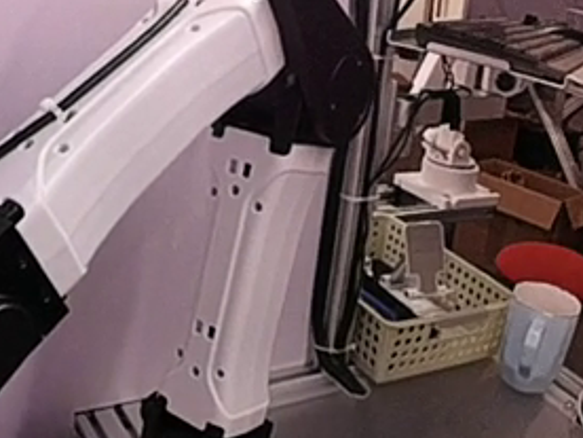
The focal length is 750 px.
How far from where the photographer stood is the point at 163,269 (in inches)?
27.66

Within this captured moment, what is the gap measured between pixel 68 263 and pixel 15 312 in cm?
3.4

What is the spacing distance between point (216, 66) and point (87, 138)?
0.254ft

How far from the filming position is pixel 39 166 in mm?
295

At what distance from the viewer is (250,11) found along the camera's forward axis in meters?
0.363

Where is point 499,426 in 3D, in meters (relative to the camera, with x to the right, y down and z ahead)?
(0.231, 0.217, 0.771)

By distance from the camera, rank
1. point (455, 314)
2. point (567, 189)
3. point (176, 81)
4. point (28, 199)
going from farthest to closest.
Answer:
point (567, 189)
point (455, 314)
point (176, 81)
point (28, 199)

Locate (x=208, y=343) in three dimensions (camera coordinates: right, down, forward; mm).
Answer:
(-52, 78, 460)

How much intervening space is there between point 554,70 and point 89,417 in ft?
1.804

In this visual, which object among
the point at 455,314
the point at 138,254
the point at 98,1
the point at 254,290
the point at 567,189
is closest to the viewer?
the point at 254,290

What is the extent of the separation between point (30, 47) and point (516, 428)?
61.6 cm

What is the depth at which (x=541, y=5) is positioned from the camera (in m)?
3.797

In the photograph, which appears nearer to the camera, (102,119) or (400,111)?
(102,119)

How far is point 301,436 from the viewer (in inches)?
28.22

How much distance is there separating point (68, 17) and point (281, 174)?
24.9 cm

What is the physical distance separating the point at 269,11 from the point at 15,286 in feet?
0.622

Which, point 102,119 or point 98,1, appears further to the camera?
point 98,1

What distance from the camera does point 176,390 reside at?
47.7cm

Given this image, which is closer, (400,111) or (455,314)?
(400,111)

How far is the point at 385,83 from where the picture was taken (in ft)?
2.383

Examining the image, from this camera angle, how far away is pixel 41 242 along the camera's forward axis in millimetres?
287

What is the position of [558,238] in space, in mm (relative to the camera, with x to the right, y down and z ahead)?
(1116, 61, 2989)

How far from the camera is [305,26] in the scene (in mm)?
383
